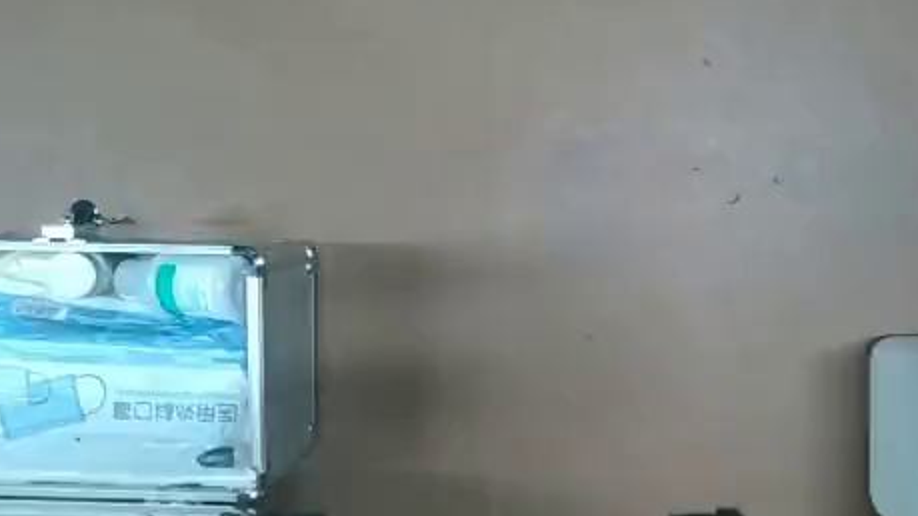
- Tell me how wide the white bottle located at [205, 287] is. A rough figure will do.
- To fit around the white bottle located at [205, 287], the fingers should spread 0.04 metres.
- how far away is the white bottle located at [205, 287] from the camera in this shot
A rough figure will do.
- The distance from the camera to the white bottle located at [205, 287] is 0.48 metres.
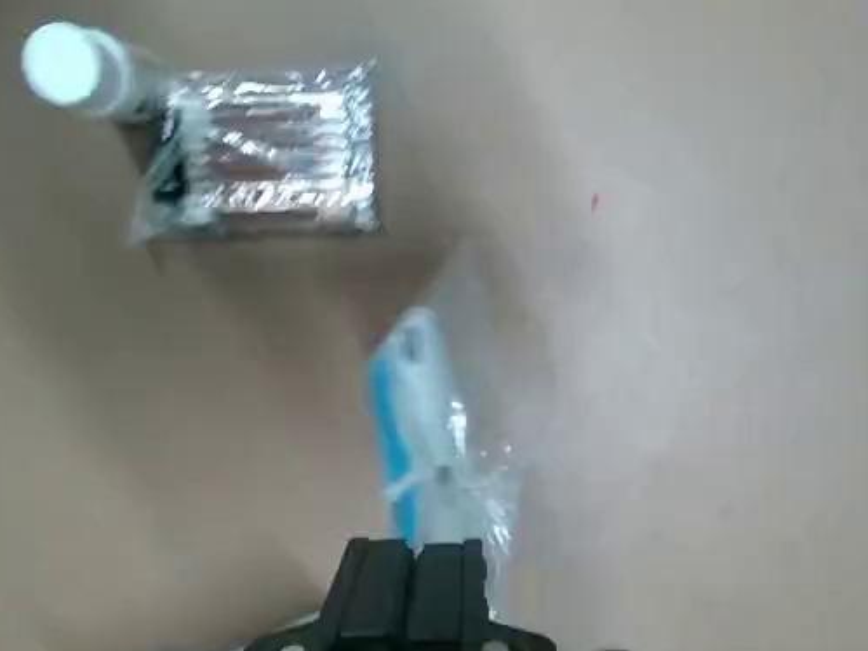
- Tell me how wide the bottle is. A rough figure will do.
- To fit around the bottle, the fingers should spread 0.03 metres.
- how far away is the bottle from the camera in this shot
A rough figure will do.
- The distance from the camera to the bottle is 0.25 metres.
